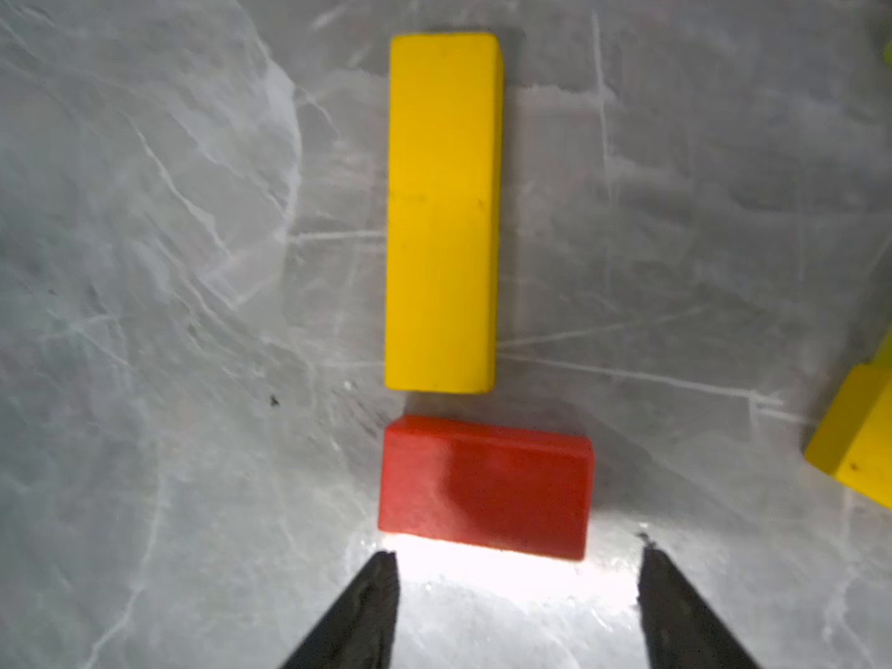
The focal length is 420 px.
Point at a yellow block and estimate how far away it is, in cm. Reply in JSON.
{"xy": [447, 68], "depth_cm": 11.3}
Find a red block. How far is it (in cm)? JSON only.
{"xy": [485, 486], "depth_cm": 11.7}
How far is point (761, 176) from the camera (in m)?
0.12
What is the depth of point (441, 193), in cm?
11.5
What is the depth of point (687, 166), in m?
0.12
